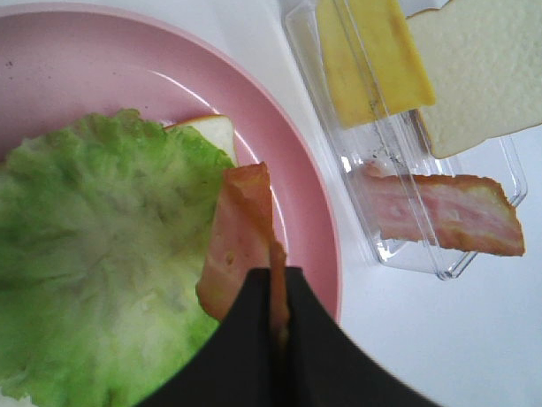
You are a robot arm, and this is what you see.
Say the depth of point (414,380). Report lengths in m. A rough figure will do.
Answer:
It's about 0.31 m away.
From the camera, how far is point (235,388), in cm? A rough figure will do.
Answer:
Point (235,388) sits about 7 cm away.
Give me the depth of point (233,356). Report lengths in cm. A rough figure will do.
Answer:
The camera is 8 cm from point (233,356).
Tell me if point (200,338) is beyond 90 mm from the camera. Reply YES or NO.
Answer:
YES
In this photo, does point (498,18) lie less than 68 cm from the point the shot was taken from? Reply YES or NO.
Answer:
YES
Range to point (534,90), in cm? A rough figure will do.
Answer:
Roughly 29 cm from the viewpoint.
